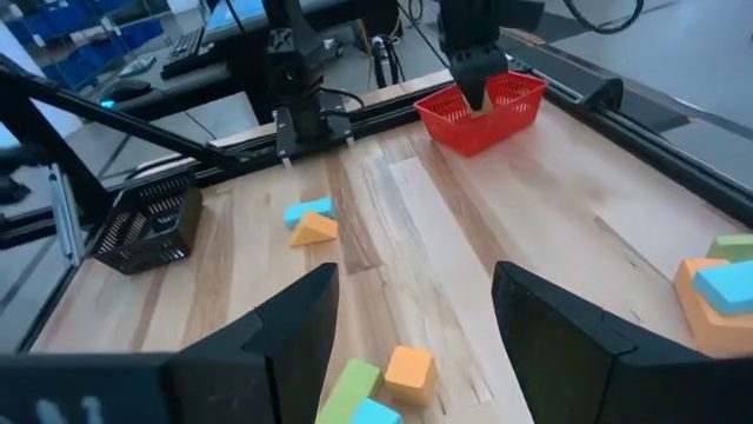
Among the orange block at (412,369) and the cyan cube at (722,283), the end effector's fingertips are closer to the orange block.
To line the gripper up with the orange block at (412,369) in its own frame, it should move 0.4 inches right and 5.7 inches down.
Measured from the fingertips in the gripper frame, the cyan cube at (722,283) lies 8.7 inches right, 3.1 inches down and 5.1 inches forward.
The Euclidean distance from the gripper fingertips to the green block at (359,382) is 8.4 inches.
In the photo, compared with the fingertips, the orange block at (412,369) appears lower.
